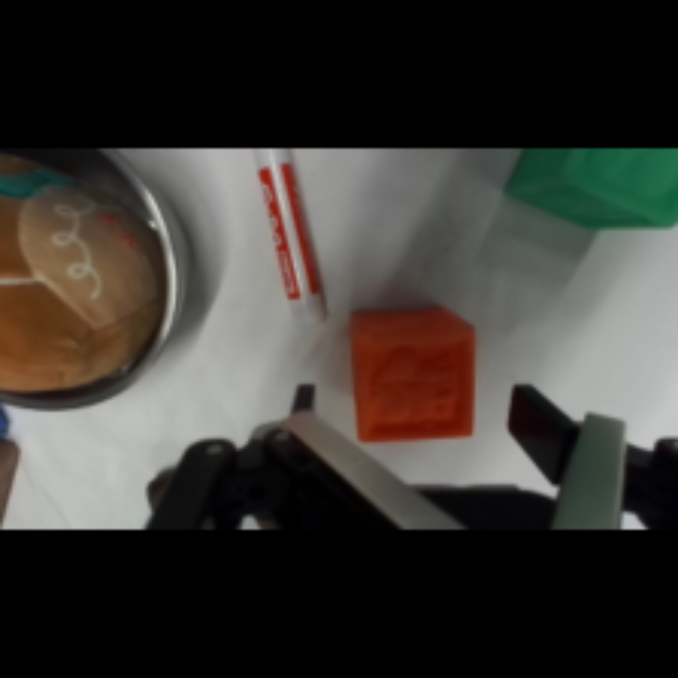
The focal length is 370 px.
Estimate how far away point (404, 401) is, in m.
0.174
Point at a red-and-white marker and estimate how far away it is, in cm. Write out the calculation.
Location: (292, 231)
Endpoints: (274, 238), (307, 230)
Size in the image = √((307 − 274)² + (238 − 230)²) = 34 px
Physical size ≈ 1.7 cm
Depth = focal length × physical size / size in the image = 370 × 1.7 / 34 = 18.5 cm
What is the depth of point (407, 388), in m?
0.172
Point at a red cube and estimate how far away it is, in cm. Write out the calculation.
Location: (413, 373)
Endpoints: (352, 373), (473, 373)
Size in the image = 473 − 352 = 121 px
Physical size ≈ 5.6 cm
Depth = focal length × physical size / size in the image = 370 × 5.6 / 121 = 17.1 cm
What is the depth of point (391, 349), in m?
0.166
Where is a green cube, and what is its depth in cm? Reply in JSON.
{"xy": [597, 186], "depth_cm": 14.8}
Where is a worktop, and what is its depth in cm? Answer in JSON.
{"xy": [228, 410], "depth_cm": 23.0}
